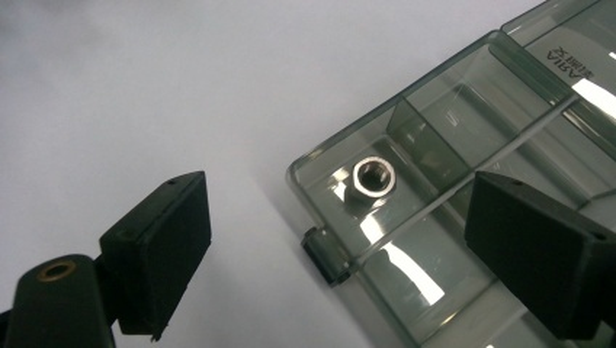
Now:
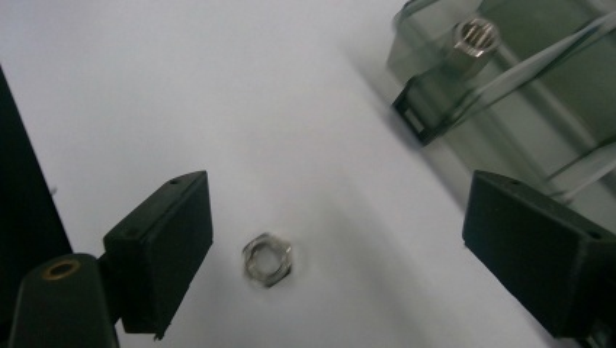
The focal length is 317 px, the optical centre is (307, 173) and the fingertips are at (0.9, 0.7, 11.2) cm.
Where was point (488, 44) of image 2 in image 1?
[388, 182]
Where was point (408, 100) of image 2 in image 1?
[310, 249]
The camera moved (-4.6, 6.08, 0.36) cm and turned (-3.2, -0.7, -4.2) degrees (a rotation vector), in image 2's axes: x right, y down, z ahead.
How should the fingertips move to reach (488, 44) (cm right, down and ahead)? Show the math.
In image 1: (388, 182)
Lens distortion: small
With the camera's turn undone = (388, 182) rotated by (3.2, 0.7, 4.2) degrees = (392, 170)
Disparity in y = 170 - 44 = 126 px
Pixels from centre = 170 - 173 = -3 px
Depth = (focal length · move down - pixels from centre · move ahead) / disparity = (317 · 6.08 - (-3) · 0.36) / 126 = (1927.36 - (-1.08)) / 126 = 1928.44 / 126 = 15.3 cm
Right of the camera ≈ 8.9 cm
Down from the camera ≈ -6.3 cm
Offset = (right, down, depth) - fingertips = (8.9, -6.3, 15.3) - (0.9, 0.7, 11.2) = (8.0, -7.0, 4.1) cm
Would the fingertips close on that exact spot? no
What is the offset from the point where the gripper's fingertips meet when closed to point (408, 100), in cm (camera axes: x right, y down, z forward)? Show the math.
In image 1: (310, 249)
Lens distortion: small
With the camera's turn undone = (310, 249) rotated by (3.2, 0.7, 4.2) degrees = (309, 231)
Disparity in y = 231 - 100 = 131 px
Pixels from centre = 231 - 173 = 58 px
Depth = (focal length · move down - pixels from centre · move ahead) / disparity = (317 · 6.08 - 58 · 0.36) / 131 = (1927.36 - 20.88) / 131 = 1906.48 / 131 = 14.6 cm
Right of the camera = (x - centre x) · depth / focal length = (408 - 307) · 14.6 / 317 = 4.7 cm
Down from the camera = (y - centre y) · depth / focal length = (100 - 173) · 14.6 / 317 = -3.4 cm
Offset = (right, down, depth) - fingertips = (4.7, -3.4, 14.6) - (0.9, 0.7, 11.2) = (3.8, -4.1, 3.4) cm
Would the fingertips close on that exact spot? no
